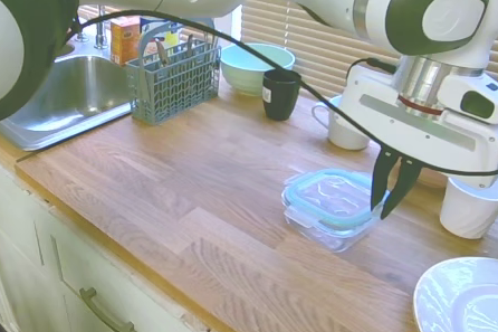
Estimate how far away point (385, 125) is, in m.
0.543
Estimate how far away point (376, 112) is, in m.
0.549
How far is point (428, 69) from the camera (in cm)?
46.8
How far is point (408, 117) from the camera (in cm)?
52.2
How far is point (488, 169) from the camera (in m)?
0.463
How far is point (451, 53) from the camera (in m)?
0.451
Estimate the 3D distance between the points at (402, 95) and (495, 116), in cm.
9.9
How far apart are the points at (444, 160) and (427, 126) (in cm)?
4.2
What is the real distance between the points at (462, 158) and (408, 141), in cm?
6.0
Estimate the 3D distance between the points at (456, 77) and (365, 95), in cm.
11.7
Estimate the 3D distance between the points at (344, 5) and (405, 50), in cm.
7.7
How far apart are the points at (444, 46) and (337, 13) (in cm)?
10.8
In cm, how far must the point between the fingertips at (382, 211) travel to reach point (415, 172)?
8.2
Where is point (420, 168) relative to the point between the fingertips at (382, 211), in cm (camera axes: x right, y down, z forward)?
1.9, -6.3, -6.0
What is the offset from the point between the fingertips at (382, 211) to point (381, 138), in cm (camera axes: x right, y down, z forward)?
-1.8, -9.9, -3.7
